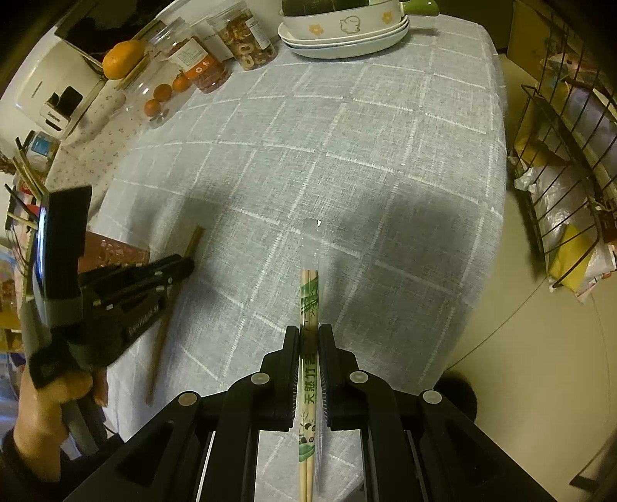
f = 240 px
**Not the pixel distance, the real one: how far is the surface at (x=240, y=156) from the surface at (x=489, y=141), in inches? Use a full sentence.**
Between the surface at (x=240, y=156) and the surface at (x=489, y=141), the distance is 9.5 inches.

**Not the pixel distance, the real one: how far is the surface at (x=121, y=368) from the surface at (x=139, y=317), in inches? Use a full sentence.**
Between the surface at (x=121, y=368) and the surface at (x=139, y=317), the distance is 9.5 inches.

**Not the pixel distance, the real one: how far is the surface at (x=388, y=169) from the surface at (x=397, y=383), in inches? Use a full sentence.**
Between the surface at (x=388, y=169) and the surface at (x=397, y=383), the distance is 6.2 inches.

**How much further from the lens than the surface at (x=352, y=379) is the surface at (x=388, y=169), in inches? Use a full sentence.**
The difference in camera distance, the surface at (x=388, y=169) minus the surface at (x=352, y=379), is 3.4 inches.

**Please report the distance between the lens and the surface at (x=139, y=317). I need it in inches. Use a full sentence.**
The range from the camera to the surface at (x=139, y=317) is 4.7 inches.

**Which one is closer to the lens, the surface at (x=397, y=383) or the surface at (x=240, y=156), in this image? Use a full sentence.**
Of the surface at (x=240, y=156) and the surface at (x=397, y=383), the one nearer the lens is the surface at (x=397, y=383).

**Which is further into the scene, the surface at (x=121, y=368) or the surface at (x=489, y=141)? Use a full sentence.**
As for the surface at (x=121, y=368) and the surface at (x=489, y=141), the farther away is the surface at (x=121, y=368).

